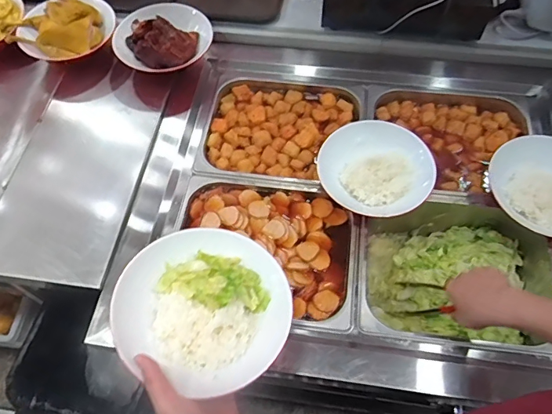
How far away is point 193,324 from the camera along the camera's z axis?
50.2 cm

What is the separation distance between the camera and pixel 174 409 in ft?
1.43

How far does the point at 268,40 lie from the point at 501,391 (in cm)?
80.2

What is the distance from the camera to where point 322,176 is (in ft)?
2.59

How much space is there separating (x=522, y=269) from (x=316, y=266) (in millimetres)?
402

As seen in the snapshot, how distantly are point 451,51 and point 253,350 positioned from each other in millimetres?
796

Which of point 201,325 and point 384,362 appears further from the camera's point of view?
point 384,362

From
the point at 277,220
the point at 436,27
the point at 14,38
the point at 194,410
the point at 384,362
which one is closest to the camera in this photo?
the point at 194,410

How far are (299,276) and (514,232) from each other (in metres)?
0.42

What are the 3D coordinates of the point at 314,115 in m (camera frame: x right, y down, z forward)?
(0.080, -0.189, 0.946)

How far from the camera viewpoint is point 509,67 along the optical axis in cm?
98.0

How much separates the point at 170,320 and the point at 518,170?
646 mm

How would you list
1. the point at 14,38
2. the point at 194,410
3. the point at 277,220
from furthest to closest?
the point at 14,38 → the point at 277,220 → the point at 194,410

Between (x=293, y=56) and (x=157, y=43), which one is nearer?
(x=157, y=43)

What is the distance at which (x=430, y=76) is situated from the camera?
983 mm

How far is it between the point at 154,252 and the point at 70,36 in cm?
59.8

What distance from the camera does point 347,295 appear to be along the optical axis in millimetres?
737

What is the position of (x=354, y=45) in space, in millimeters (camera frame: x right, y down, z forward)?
(170, -352, 994)

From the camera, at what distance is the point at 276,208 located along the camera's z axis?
838 millimetres

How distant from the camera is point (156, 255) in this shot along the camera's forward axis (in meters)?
0.55

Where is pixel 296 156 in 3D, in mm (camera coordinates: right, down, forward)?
(41, -100, 900)

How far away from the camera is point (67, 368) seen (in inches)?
41.71

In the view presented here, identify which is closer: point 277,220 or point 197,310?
point 197,310
